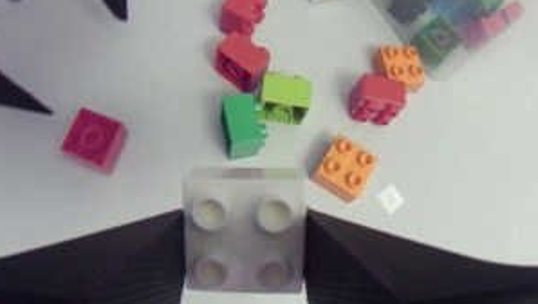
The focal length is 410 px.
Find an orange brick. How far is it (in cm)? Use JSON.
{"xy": [343, 171], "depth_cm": 25.3}
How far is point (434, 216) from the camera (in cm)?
26.5
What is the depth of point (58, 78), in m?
0.281
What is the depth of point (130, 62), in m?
0.291
